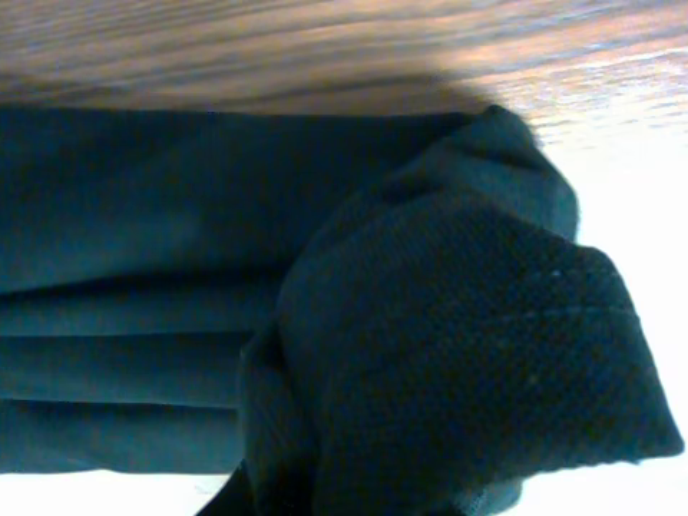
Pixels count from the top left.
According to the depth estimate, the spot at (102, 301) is seventeen centimetres from the camera.
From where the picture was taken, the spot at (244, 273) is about seventeen centimetres away.
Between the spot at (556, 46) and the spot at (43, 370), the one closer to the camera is the spot at (556, 46).
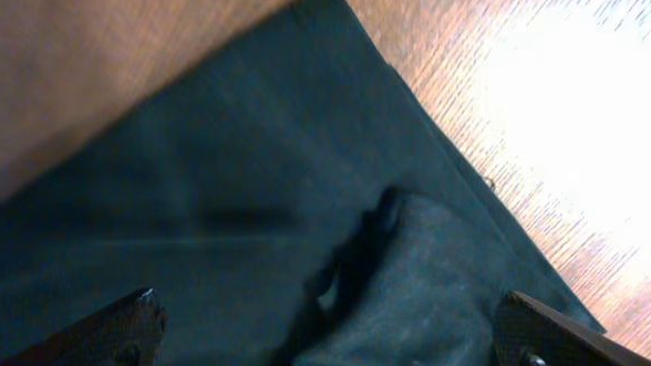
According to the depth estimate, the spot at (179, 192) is nineteen centimetres from the camera.
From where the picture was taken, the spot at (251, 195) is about nineteen centimetres away.
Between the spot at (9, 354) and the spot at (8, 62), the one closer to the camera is the spot at (8, 62).
